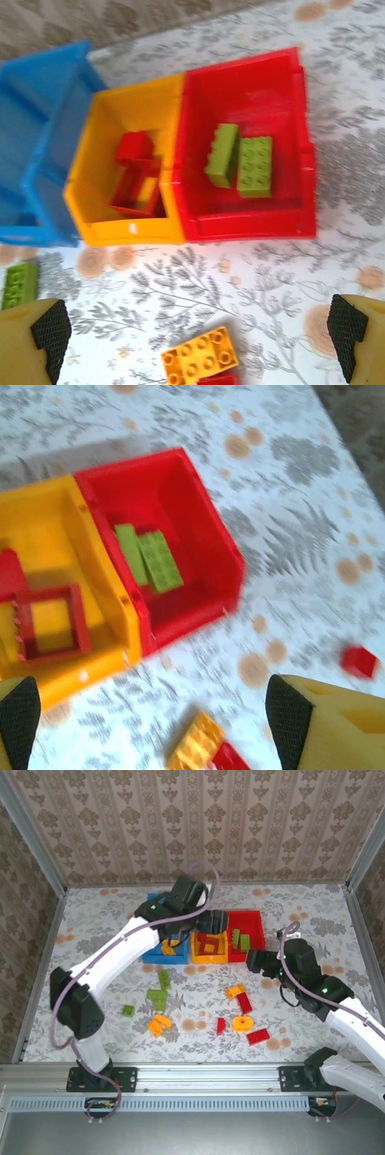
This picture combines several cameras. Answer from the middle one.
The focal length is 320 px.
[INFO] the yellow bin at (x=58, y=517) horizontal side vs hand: left
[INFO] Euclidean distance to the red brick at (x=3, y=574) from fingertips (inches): 9.2
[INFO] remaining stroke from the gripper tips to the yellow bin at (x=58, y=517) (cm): 25.2
